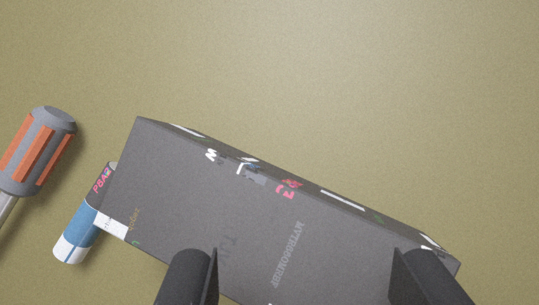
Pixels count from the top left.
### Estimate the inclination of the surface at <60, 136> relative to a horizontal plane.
About 70°.

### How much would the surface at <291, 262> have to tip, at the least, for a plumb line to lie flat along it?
About 90°.

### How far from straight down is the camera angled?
About 12°.

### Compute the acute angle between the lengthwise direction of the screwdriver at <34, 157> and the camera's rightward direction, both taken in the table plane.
About 55°.

